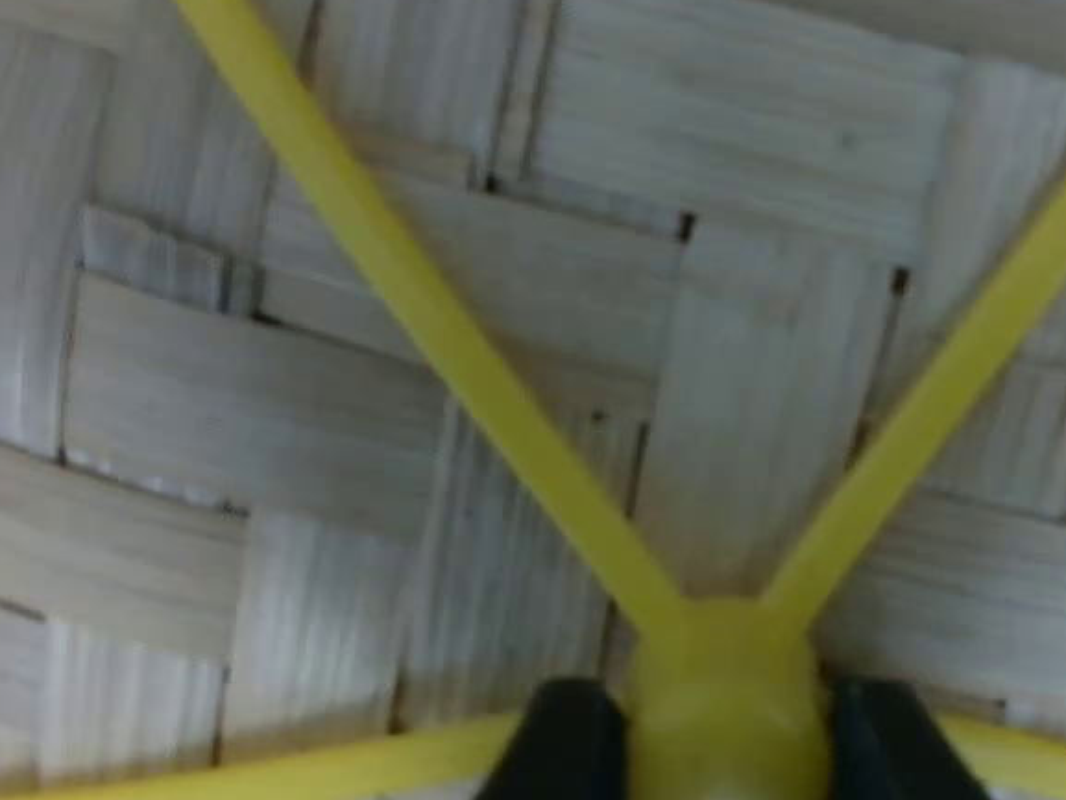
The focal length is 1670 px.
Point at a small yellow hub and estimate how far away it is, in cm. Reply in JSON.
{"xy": [725, 675], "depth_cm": 10.7}
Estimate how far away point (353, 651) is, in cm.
12.0
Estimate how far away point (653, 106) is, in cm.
11.0
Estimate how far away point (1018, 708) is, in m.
0.12
